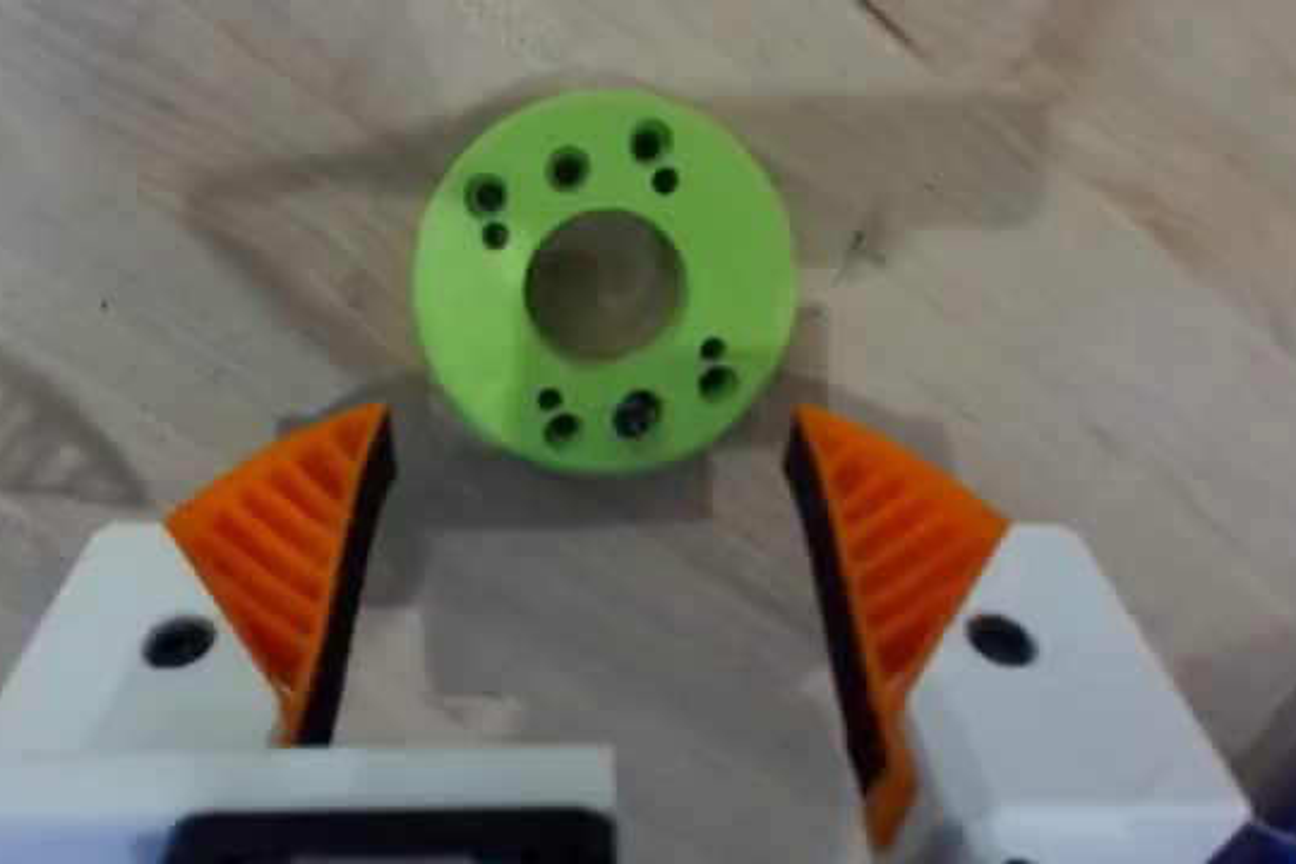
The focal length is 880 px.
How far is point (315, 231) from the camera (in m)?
0.21
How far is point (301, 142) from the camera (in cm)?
20.9
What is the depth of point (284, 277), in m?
0.22
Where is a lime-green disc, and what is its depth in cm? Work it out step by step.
Location: (598, 152)
Endpoints: (416, 282), (795, 282)
Size in the image = 795 - 416 = 379 px
Physical size ≈ 8.7 cm
Depth = focal length * physical size / size in the image = 880 * 8.7 / 379 = 20.2 cm
